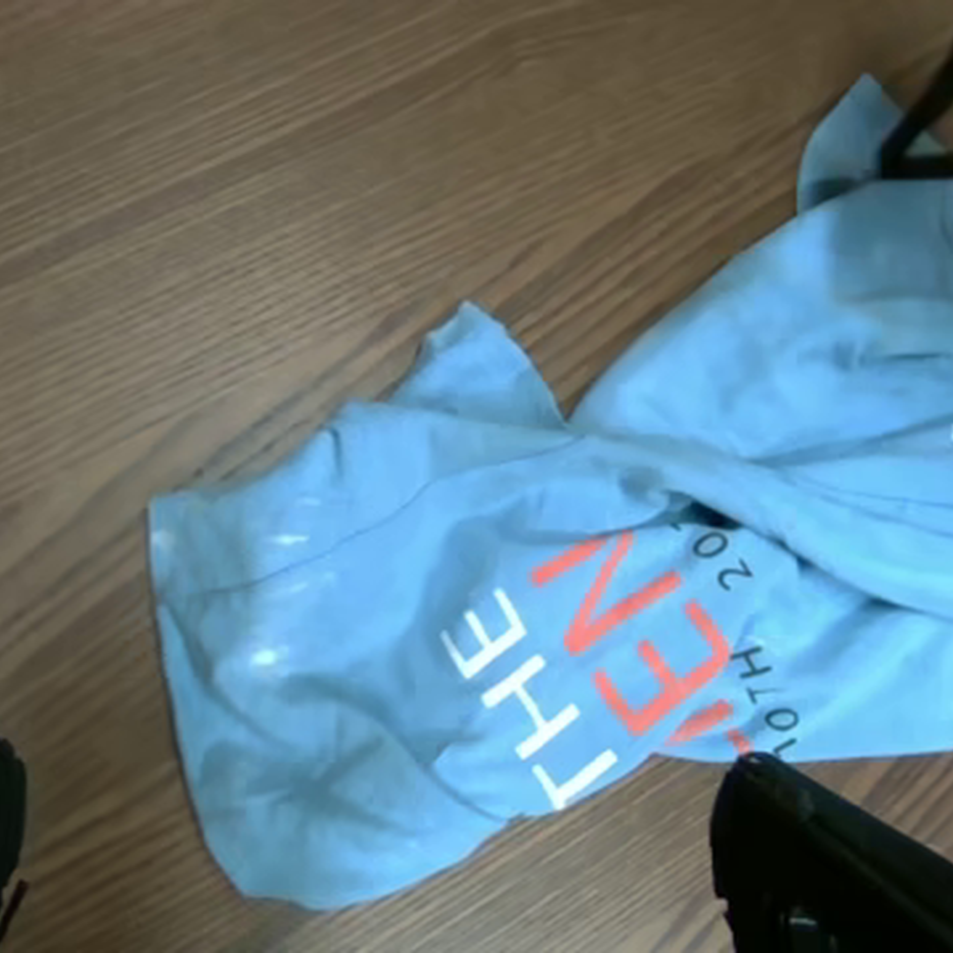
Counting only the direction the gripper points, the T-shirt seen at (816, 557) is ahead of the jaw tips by twenty-six centimetres.
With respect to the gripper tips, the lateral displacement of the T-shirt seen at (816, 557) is twenty centimetres right.
